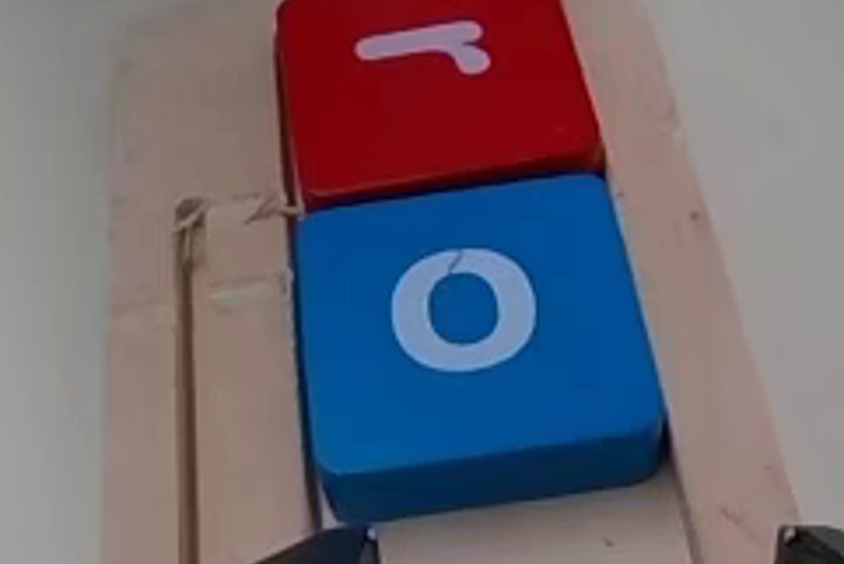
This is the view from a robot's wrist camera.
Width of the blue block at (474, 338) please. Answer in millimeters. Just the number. 32
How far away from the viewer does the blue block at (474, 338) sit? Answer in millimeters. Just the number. 132
